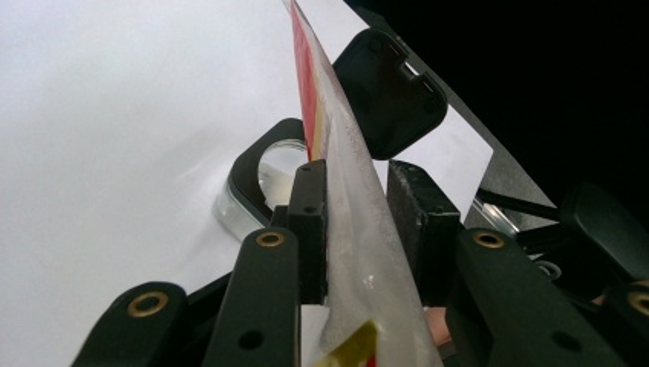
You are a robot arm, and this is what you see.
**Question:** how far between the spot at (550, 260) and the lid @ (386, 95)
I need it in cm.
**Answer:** about 34 cm

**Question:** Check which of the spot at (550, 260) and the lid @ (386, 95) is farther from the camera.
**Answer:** the spot at (550, 260)

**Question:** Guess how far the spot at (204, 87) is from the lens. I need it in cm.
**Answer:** about 30 cm

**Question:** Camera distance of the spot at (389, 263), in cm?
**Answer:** about 8 cm

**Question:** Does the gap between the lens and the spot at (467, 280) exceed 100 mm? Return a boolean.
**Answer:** false

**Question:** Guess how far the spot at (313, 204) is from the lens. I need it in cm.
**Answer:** about 8 cm

